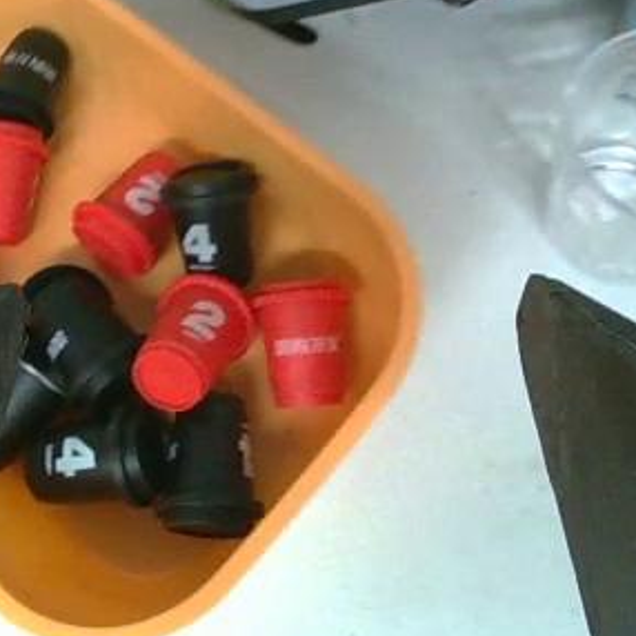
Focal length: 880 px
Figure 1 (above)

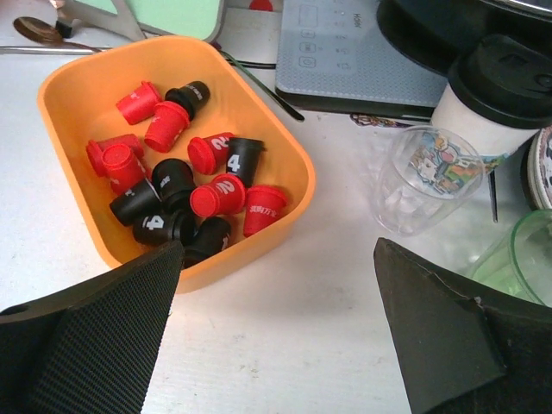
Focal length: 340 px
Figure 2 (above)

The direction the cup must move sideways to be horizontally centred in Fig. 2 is left.
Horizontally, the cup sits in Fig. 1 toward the left.
